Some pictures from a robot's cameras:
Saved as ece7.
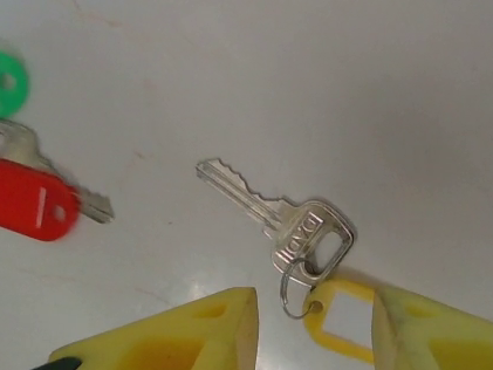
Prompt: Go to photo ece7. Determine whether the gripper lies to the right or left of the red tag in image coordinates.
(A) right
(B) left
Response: (A)

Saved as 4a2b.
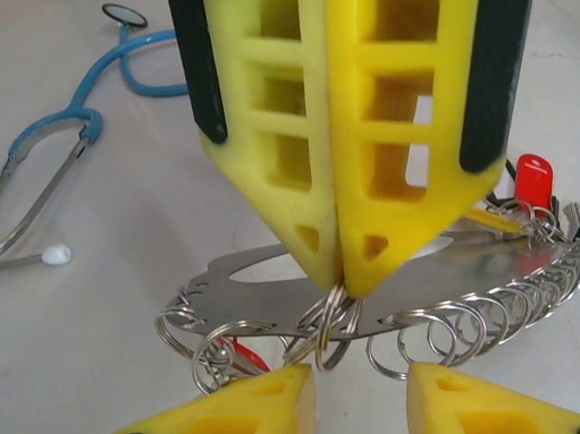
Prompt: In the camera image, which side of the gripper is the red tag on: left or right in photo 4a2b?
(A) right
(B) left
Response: (A)

